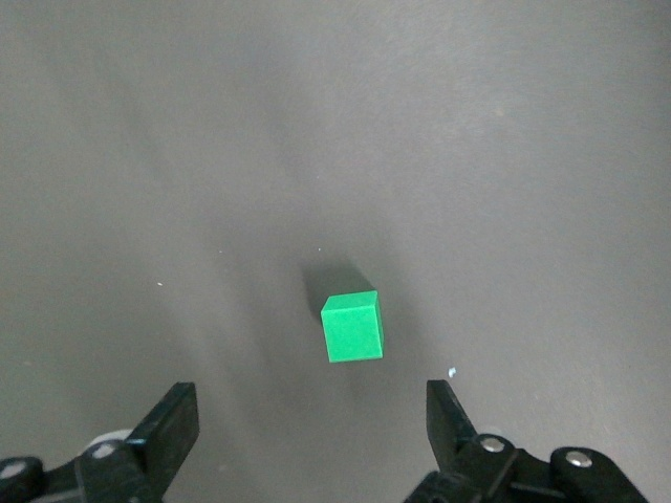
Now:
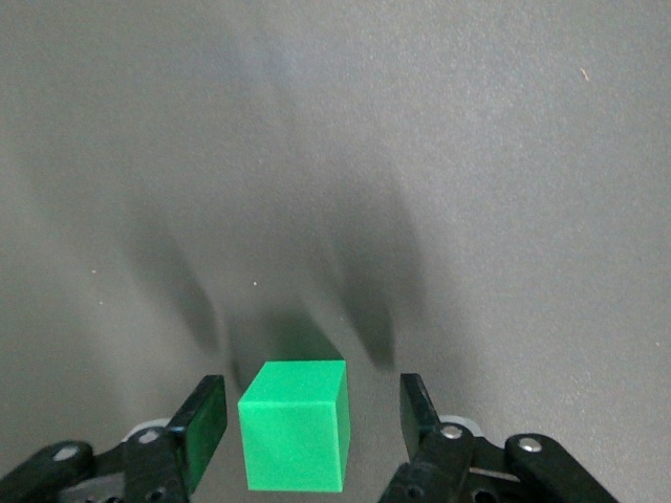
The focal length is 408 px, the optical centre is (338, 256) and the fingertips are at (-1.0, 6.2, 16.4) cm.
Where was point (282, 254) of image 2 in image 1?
[334, 230]
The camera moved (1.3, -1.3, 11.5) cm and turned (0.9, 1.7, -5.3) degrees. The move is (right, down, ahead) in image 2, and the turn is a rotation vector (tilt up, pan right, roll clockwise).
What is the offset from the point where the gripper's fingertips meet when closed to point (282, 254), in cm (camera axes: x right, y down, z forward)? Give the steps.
In image 1: (334, 230)
Lens distortion: small
With the camera's turn undone = (334, 230) rotated by (-0.9, -1.7, 5.3) degrees = (324, 236)
Parallax in x = 324 - 282 = 42 px
Pixels from centre = 324 - 338 = -14 px
Depth = (focal length * move right - pixels from centre * move ahead) / parallax = (408 * 1.3 - (-14) * 11.5) / 42 = (530.4 - (-161)) / 42 = 691.4 / 42 = 16.5 cm
Right of the camera = (x - centre x) * depth / focal length = (282 - 338) * 16.5 / 408 = -2.3 cm
Down from the camera = (y - centre y) * depth / focal length = (254 - 256) * 16.5 / 408 = -0.1 cm
From the fingertips = (right, down, depth) - fingertips = (-2.3, -0.1, 16.5) - (-1.0, 6.2, 16.4) = (-1.3, -6.3, 0.1) cm
Between the fingers? no
